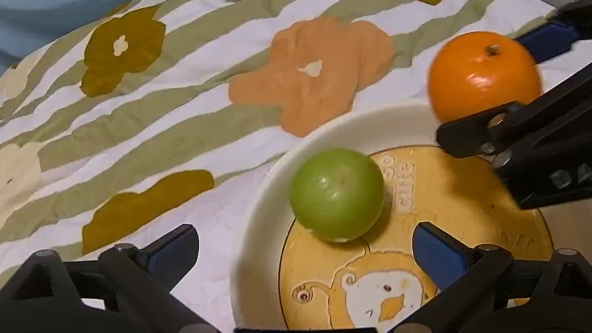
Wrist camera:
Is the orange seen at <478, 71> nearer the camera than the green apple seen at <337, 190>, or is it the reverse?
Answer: The orange sits closer.
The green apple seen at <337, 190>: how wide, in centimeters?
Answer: Somewhere near 5.1 centimeters.
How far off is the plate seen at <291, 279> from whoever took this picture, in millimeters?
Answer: It's roughly 206 millimeters from the lens.
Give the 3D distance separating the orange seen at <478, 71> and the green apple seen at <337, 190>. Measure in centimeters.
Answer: 9.3 centimeters or so.
